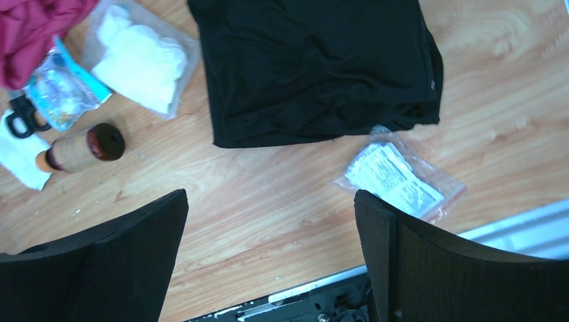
width (the brown bottle at <82, 150>):
4.0 centimeters.
max dimension of the brown bottle at <82, 150>:
10.4 centimeters.
the brown bottle at <82, 150> depth value:
31.3 centimeters.
